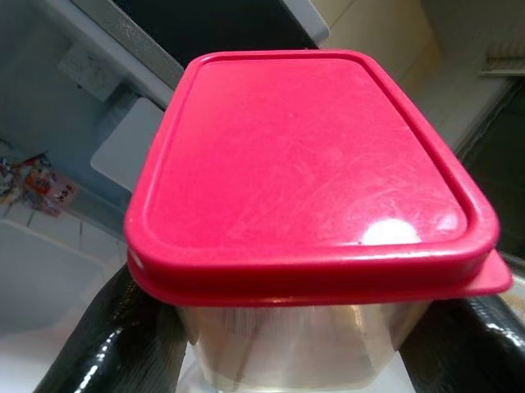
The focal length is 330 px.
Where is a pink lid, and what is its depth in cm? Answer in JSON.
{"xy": [312, 172], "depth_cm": 6.1}
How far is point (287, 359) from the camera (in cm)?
7.8
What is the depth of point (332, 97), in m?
0.077
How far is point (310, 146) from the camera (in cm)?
6.5
